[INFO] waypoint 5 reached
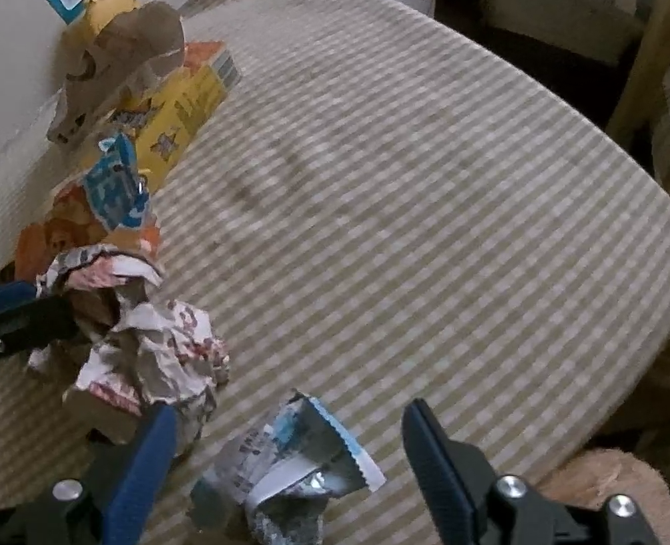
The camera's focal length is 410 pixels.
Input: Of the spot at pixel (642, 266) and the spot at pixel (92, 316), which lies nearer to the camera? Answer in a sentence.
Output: Of the spot at pixel (92, 316) and the spot at pixel (642, 266), the one nearer the lens is the spot at pixel (92, 316).
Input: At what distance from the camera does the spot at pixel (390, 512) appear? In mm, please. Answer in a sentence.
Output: The camera depth at the spot at pixel (390, 512) is 155mm.
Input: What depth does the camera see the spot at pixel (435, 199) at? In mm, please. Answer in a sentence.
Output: The estimated depth of the spot at pixel (435, 199) from the camera is 220mm.
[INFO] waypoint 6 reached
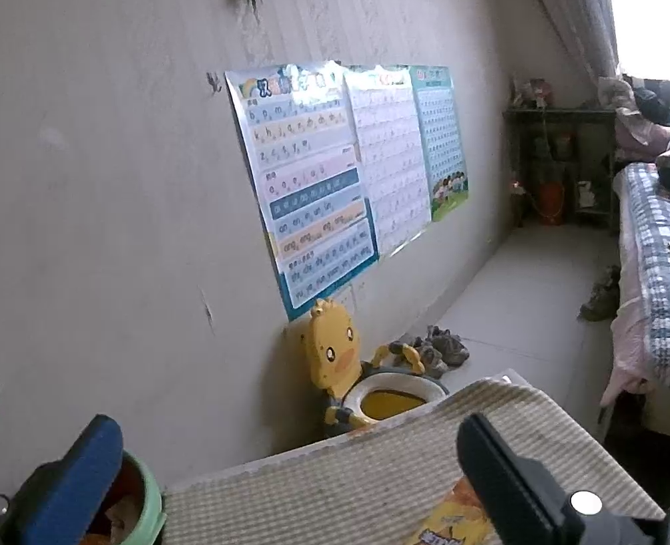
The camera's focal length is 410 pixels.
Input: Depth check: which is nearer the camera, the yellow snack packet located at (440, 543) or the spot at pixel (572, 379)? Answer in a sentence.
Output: Of the two, the yellow snack packet located at (440, 543) and the spot at pixel (572, 379), the one nearest the camera is the yellow snack packet located at (440, 543).
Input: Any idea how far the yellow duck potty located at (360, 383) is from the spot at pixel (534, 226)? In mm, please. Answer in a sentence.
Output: distance from the yellow duck potty located at (360, 383) to the spot at pixel (534, 226) is roughly 1795mm
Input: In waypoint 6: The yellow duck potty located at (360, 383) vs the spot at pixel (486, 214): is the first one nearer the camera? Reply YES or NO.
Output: YES
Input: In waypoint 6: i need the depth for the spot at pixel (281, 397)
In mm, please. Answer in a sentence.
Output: The depth of the spot at pixel (281, 397) is 971mm.
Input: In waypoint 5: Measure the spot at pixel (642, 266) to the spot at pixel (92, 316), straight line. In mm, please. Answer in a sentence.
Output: In the real scene, the spot at pixel (642, 266) and the spot at pixel (92, 316) are separated by 279mm, point to point.
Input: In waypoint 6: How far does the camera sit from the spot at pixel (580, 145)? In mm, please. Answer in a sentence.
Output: Relative to the camera, the spot at pixel (580, 145) sits at a depth of 2137mm.
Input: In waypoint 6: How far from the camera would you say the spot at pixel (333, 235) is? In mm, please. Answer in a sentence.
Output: From the lens, the spot at pixel (333, 235) is about 1062mm away.
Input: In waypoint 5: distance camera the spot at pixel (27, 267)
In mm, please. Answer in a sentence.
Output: The range from the camera to the spot at pixel (27, 267) is 196mm.
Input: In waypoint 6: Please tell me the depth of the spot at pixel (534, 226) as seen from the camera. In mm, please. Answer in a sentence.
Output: The estimated depth of the spot at pixel (534, 226) from the camera is 2304mm.
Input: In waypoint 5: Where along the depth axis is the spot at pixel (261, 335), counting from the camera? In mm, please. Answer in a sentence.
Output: The estimated depth of the spot at pixel (261, 335) from the camera is 200mm.
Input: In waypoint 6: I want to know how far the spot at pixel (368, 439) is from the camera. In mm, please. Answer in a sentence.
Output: From where the picture was taken, the spot at pixel (368, 439) is about 512mm away.
